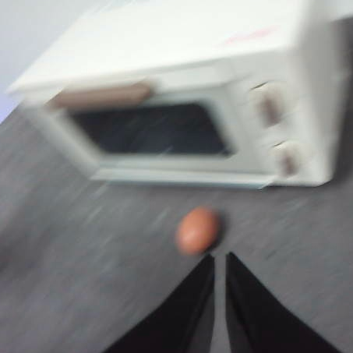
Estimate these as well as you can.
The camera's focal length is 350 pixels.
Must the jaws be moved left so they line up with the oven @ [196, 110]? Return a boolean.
true
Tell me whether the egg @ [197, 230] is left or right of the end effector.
My answer: left.
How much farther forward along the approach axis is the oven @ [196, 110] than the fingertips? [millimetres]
Close to 271 millimetres.
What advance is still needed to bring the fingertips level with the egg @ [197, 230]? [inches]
9.8 inches ahead.
